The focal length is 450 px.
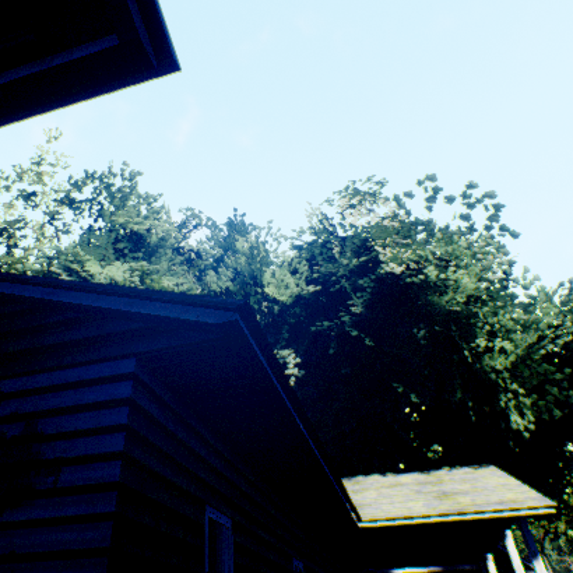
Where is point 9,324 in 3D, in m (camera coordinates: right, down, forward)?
(-3.33, 0.46, 5.10)

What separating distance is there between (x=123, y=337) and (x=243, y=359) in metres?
1.31

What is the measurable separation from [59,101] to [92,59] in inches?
15.0

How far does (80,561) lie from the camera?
3564 millimetres

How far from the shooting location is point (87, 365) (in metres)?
4.54

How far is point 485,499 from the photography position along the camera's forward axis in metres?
12.6

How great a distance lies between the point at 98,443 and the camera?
160 inches

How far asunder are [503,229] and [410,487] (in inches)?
543

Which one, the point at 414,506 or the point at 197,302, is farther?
the point at 414,506

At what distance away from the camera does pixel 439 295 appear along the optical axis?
795 inches

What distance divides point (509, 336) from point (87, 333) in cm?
1667

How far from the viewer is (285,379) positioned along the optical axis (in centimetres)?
514

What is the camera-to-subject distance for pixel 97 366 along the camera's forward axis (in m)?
4.51

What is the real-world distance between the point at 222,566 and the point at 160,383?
9.31 ft

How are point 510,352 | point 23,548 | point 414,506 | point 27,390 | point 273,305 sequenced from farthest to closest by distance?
1. point 273,305
2. point 510,352
3. point 414,506
4. point 27,390
5. point 23,548

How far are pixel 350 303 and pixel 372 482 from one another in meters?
7.96

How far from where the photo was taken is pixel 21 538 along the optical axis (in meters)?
3.73

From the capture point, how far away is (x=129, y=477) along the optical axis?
402 centimetres

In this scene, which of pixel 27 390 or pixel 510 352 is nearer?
pixel 27 390

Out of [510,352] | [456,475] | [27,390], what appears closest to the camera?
[27,390]

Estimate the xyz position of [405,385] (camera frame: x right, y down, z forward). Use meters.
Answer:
(4.60, 3.77, 19.14)

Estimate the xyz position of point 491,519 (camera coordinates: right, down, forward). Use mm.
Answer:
(4975, 5676, 12701)

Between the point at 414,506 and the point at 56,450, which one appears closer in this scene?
the point at 56,450
